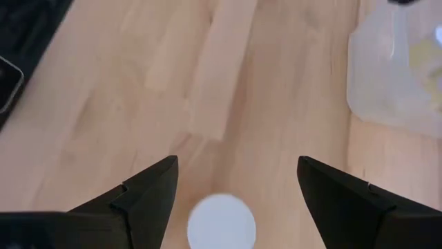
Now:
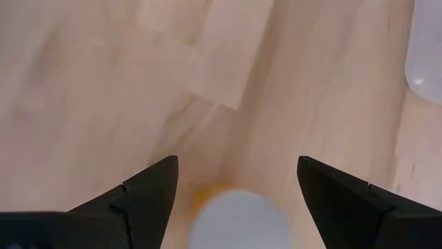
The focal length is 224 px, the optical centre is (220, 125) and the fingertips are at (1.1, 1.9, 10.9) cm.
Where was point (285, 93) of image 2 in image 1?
[257, 125]
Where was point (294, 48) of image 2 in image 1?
[261, 90]
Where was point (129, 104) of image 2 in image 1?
[142, 143]
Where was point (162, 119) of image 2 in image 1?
[166, 152]
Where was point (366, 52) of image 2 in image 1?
[315, 88]
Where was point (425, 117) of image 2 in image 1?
[368, 134]
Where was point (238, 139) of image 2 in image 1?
[224, 163]
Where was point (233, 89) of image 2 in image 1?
[218, 126]
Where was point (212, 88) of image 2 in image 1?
[202, 126]
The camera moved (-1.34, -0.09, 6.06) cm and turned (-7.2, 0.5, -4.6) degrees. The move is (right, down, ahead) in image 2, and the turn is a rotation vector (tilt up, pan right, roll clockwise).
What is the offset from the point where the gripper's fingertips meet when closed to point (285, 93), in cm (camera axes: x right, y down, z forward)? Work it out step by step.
Same point in image 1: (257, 125)
Lens distortion: small
With the camera's turn undone = (257, 125) rotated by (7.2, -0.5, 4.6) degrees = (256, 100)
Disparity in x = 256 − 285 = -29 px
Pixels from centre = 256 − 220 = 36 px
Depth = (focal length × move right − pixels from centre × move ahead) / disparity = (224 × (-1.34) − 36 × 6.06) / (-29) = (-300.16 − 218.16) / (-29) = -518.32 / (-29) = 17.9 cm
Right of the camera = (x − centre x) × depth / focal length = (285 − 220) × 17.9 / 224 = 5.2 cm
Down from the camera = (y − centre y) × depth / focal length = (93 − 125) × 17.9 / 224 = -2.6 cm
From the fingertips = (right, down, depth) − fingertips = (5.2, -2.6, 17.9) − (1.1, 1.9, 10.9) = (4.1, -4.5, 7.0) cm
Would closing now pinch that exact spot? no
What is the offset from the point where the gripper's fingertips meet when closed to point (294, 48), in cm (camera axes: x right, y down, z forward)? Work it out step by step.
Same point in image 1: (261, 90)
Lens distortion: small
With the camera's turn undone = (261, 90) rotated by (7.2, -0.5, 4.6) degrees = (264, 64)
Disparity in x = 264 − 294 = -30 px
Pixels from centre = 264 − 220 = 44 px
Depth = (focal length × move right − pixels from centre × move ahead) / disparity = (224 × (-1.34) − 44 × 6.06) / (-30) = (-300.16 − 266.64) / (-30) = -566.8 / (-30) = 18.9 cm
Right of the camera = (x − centre x) × depth / focal length = (294 − 220) × 18.9 / 224 = 6.2 cm
Down from the camera = (y − centre y) × depth / focal length = (48 − 125) × 18.9 / 224 = -6.5 cm
From the fingertips = (right, down, depth) − fingertips = (6.2, -6.5, 18.9) − (1.1, 1.9, 10.9) = (5.1, -8.4, 8.0) cm
Would closing now pinch that exact spot? no
